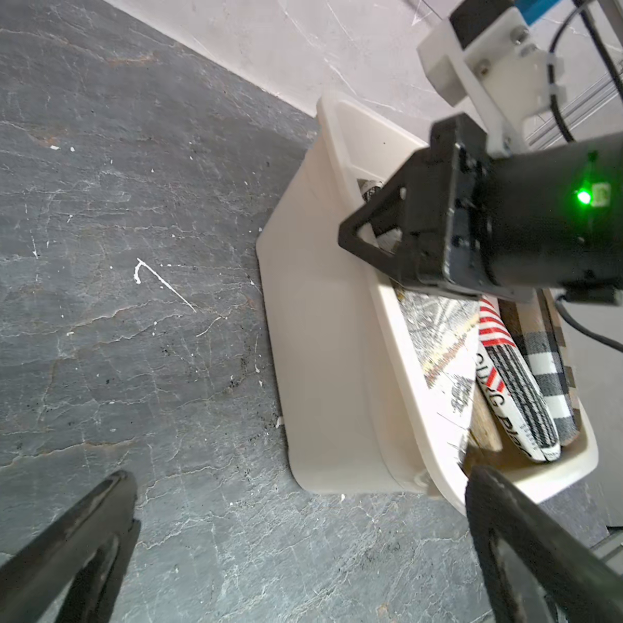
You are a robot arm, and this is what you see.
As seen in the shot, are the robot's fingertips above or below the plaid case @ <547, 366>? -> Below.
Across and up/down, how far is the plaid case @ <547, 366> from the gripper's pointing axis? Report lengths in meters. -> 0.205 meters right / 0.092 meters down.
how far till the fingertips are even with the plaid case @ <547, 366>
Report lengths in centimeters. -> 17.4 centimeters.
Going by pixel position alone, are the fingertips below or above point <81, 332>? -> Below.
